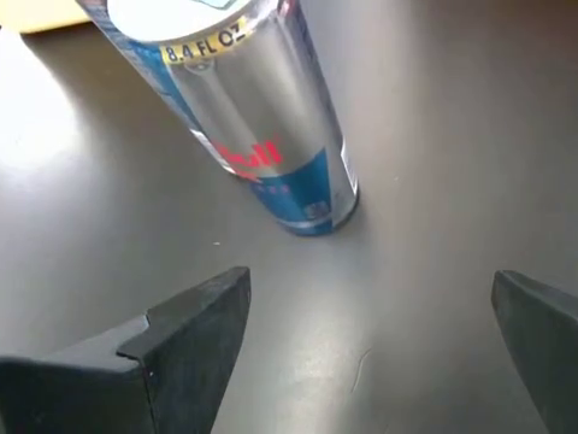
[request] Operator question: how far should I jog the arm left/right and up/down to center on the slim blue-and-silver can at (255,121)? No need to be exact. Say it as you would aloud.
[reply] Left: thirty-eight millimetres, then up: forty-two millimetres
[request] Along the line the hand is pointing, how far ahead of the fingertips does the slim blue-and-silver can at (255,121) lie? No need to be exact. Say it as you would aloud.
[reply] Thirty-eight millimetres
